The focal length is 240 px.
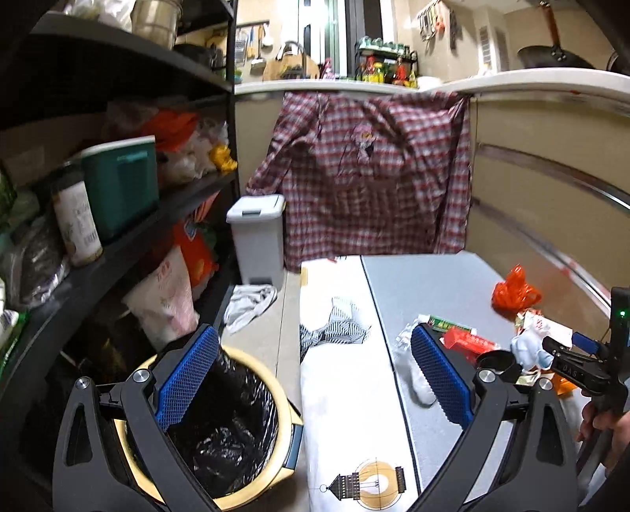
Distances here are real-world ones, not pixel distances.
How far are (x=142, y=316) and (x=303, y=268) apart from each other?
1.207 ft

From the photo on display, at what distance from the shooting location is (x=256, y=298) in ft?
2.94

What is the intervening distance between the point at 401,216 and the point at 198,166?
2.630 feet

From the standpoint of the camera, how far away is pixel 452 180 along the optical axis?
69.3 centimetres

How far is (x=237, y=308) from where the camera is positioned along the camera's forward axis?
0.84 meters

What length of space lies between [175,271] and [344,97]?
2.855 feet

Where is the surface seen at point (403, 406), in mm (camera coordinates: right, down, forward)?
(108, 184, 244)

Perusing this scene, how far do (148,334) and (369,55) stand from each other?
1684 millimetres

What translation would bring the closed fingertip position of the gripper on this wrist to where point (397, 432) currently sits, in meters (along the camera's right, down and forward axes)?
(0.094, 0.166, 0.082)

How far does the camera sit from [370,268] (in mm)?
531

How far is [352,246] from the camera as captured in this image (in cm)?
108.9

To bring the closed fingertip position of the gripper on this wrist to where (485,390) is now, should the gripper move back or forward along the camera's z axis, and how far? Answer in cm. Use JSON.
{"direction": "back", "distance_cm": 7.5}

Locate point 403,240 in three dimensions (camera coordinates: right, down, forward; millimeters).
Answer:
(371, -68, 976)

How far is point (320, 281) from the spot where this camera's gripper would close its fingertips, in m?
0.34

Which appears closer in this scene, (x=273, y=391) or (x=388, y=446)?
(x=388, y=446)

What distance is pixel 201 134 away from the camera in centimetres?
82.5

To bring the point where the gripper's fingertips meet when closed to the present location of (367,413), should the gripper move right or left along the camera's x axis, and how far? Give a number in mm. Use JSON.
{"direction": "right", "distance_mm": 62}

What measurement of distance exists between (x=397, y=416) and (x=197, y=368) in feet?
0.83

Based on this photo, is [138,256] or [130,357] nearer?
[138,256]

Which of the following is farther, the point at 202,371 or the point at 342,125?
the point at 342,125

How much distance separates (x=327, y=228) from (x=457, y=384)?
1.04 m

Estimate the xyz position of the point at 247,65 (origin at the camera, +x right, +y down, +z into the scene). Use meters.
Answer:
(-0.434, -1.216, 1.145)

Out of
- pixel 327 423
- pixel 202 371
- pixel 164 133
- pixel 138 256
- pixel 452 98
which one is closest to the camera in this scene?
pixel 202 371

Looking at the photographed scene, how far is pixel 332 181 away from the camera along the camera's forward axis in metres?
0.95

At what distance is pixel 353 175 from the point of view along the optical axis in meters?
0.94

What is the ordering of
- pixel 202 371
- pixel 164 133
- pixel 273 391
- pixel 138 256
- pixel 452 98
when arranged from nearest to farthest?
pixel 202 371 < pixel 273 391 < pixel 138 256 < pixel 164 133 < pixel 452 98

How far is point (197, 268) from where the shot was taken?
701mm
